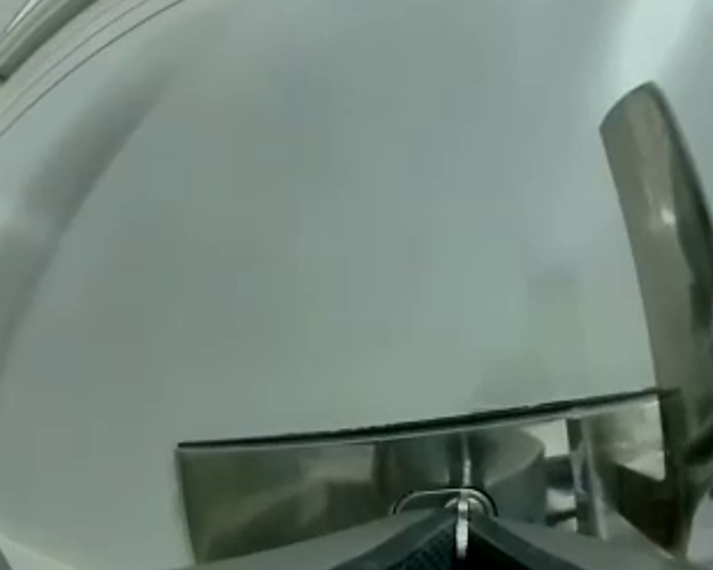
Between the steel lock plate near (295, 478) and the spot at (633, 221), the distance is 15.4cm.
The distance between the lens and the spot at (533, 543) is 6.1cm.
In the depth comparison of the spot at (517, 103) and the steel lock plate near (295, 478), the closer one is the steel lock plate near (295, 478).
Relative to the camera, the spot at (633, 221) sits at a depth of 7.3cm.
